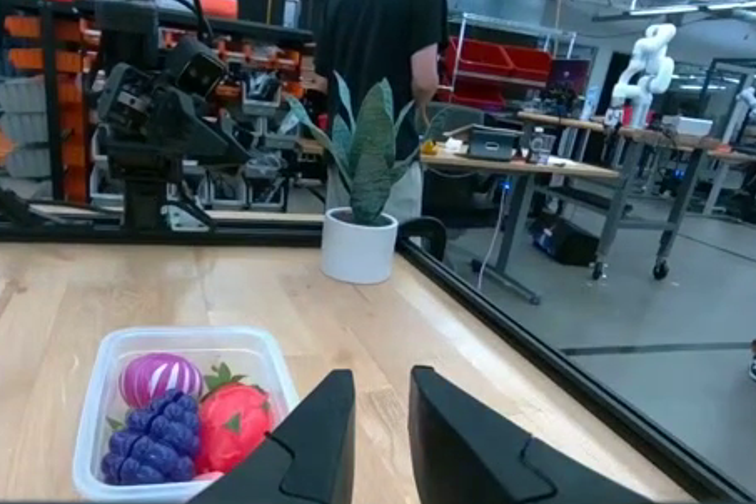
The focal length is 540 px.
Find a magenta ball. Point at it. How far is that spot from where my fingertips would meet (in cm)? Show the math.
Where the fingertips would meet: pixel (378, 391), depth: about 10.9 cm
Magenta ball: pixel (156, 372), depth: about 35.2 cm
Forward = object depth - fingertip depth = 35.2 - 10.9 = 24.3 cm
Right of the fingertips: about -12.2 cm
Down from the fingertips: about 2.9 cm
Total distance = sqrt(forward^2 + right^2 + down^2) = sqrt(24.3^2 + (-12.2)^2 + 2.9^2) = 27.3 cm
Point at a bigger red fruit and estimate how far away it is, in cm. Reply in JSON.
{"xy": [234, 411], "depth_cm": 32.2}
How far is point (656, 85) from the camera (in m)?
3.321
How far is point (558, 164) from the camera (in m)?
2.978
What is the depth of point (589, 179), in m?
3.128
